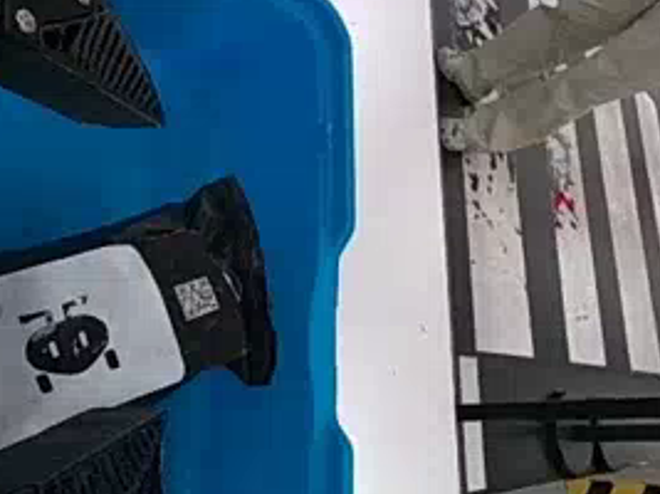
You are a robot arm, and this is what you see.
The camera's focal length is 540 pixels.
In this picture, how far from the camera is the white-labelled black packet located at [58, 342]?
Approximately 18.1 centimetres.
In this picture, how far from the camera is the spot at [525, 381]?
Approximately 198.7 centimetres.
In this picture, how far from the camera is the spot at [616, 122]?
Approximately 351.3 centimetres.
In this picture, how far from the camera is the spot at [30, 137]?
Approximately 22.4 centimetres.
